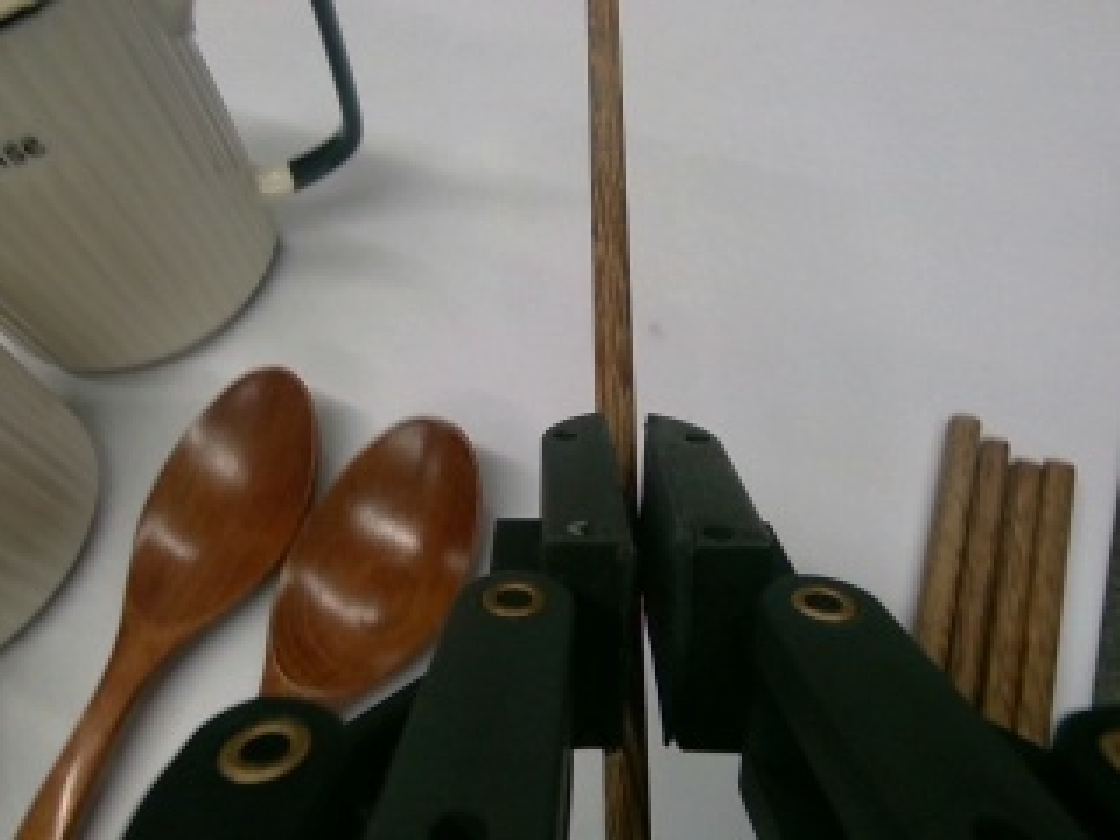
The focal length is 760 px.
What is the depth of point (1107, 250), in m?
0.214
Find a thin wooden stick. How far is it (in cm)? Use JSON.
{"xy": [964, 428], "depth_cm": 18.2}
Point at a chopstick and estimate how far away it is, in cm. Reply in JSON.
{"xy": [988, 614], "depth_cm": 16.0}
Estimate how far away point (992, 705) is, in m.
0.149
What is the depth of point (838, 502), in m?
0.181
